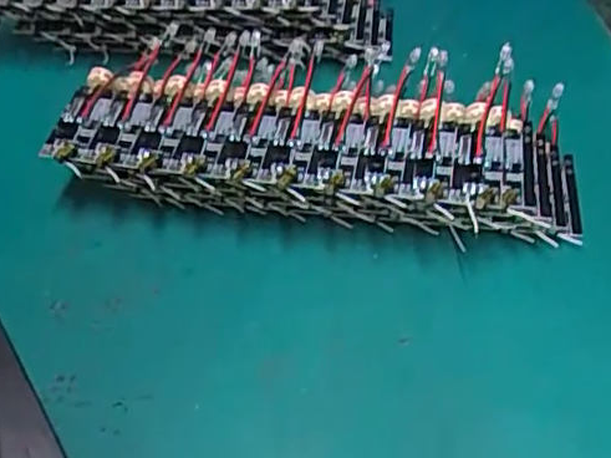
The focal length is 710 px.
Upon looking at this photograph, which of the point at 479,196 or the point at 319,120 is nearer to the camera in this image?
the point at 479,196

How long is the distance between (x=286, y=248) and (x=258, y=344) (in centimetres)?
4.1

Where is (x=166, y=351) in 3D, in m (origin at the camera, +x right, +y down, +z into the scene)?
(-0.044, 0.038, 0.220)

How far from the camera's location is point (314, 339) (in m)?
0.226

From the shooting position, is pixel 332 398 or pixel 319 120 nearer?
pixel 332 398

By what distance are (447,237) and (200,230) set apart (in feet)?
0.290

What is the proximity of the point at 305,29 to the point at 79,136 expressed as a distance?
0.116 metres

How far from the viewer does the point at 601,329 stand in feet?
0.730

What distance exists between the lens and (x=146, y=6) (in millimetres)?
306

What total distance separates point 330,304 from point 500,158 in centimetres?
7.5

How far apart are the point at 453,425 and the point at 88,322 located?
118 mm

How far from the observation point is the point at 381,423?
0.205 metres

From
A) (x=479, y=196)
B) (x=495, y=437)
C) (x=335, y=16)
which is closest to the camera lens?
(x=495, y=437)

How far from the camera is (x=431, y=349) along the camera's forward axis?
22.1cm

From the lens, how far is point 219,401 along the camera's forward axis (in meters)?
0.209

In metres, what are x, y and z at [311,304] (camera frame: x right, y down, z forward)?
(0.002, 0.025, 0.234)

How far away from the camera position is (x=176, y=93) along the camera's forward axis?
262 millimetres

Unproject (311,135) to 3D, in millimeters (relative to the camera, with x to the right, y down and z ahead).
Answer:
(2, -33, 248)

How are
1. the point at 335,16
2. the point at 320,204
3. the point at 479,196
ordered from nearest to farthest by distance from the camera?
the point at 479,196 < the point at 320,204 < the point at 335,16

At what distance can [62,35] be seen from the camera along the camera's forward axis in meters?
0.331

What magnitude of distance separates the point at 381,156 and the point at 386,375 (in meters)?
0.072

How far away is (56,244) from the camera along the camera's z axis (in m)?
0.255

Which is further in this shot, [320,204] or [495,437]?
[320,204]
